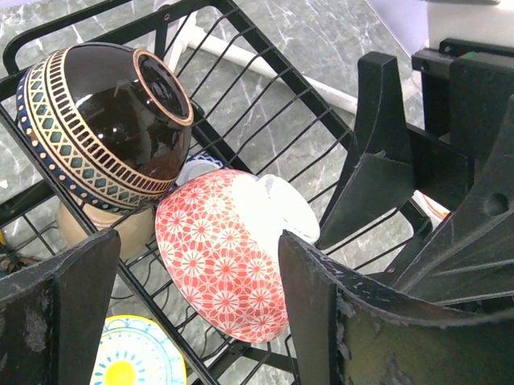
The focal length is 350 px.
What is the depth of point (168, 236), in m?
0.189
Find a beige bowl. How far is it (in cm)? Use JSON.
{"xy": [136, 228], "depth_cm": 38.4}
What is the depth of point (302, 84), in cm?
28.6
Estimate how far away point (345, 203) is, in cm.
21.5
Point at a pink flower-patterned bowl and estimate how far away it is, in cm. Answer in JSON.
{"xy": [226, 216], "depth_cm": 18.2}
